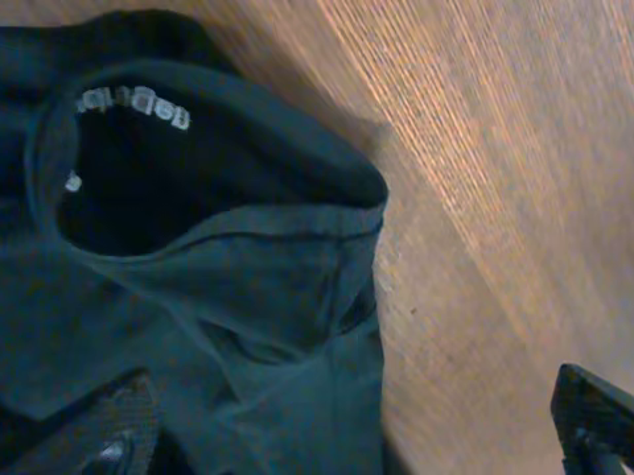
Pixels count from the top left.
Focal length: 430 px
For the surface at (250, 360) and the collar seen at (132, 172), whose distance to the camera is larger? Return JSON.
Answer: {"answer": "surface at (250, 360)"}
Determine the distance from the surface at (510, 393) to the collar seen at (132, 172). I need it in cm. Return JSON.
Answer: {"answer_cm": 26}
Which is more close to camera, the surface at (65, 66) or the surface at (510, 393)? Return JSON.
Answer: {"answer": "surface at (65, 66)"}
Assess if the surface at (33, 268) is at a larger distance from the camera than the surface at (281, 447). Return JSON.
Answer: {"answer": false}
From the camera's point of view, which is nearer: the surface at (90, 83) or the surface at (616, 129)? Return JSON.
Answer: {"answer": "surface at (90, 83)"}
